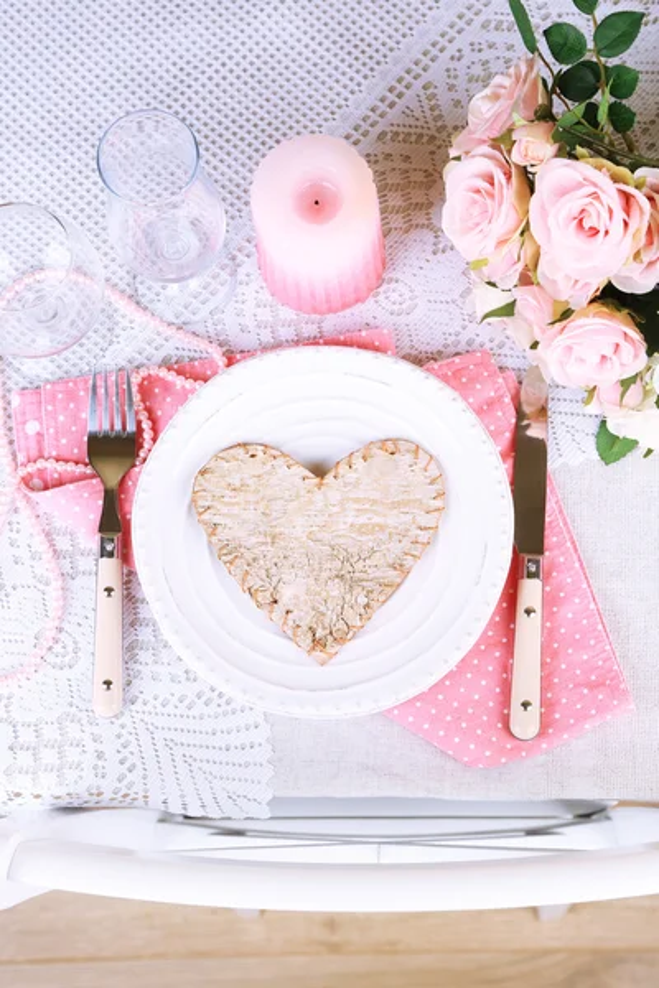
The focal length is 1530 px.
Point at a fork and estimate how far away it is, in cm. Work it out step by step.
Position in the image: (111, 568)
Endpoints: (107, 713), (117, 371)
Size in the image = √((117 − 107)² + (713 − 371)²) = 342 px
True size ≈ 19.8 cm
Depth = focal length × true size / size in the image = 1530 × 19.8 / 342 = 88.6 cm
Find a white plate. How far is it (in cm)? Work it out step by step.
Position in the image: (322, 437)
Endpoints: (236, 694), (411, 364)
Size in the image = √((411 − 236)² + (694 − 364)²) = 374 px
True size ≈ 21.1 cm
Depth = focal length × true size / size in the image = 1530 × 21.1 / 374 = 86.3 cm
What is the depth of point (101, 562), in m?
0.877
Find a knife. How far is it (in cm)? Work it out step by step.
Position in the image: (529, 552)
Endpoints: (526, 740), (532, 368)
Size in the image = √((532 − 526)² + (740 − 368)²) = 372 px
True size ≈ 21.0 cm
Depth = focal length × true size / size in the image = 1530 × 21.0 / 372 = 86.4 cm
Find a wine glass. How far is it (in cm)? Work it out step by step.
Position in the image: (165, 214)
Endpoints: (134, 112), (198, 320)
Size in the image = √((198 − 134)² + (320 − 112)²) = 218 px
True size ≈ 12.9 cm
Depth = focal length × true size / size in the image = 1530 × 12.9 / 218 = 90.5 cm
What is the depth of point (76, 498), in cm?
89.1
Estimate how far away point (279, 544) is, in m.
0.860
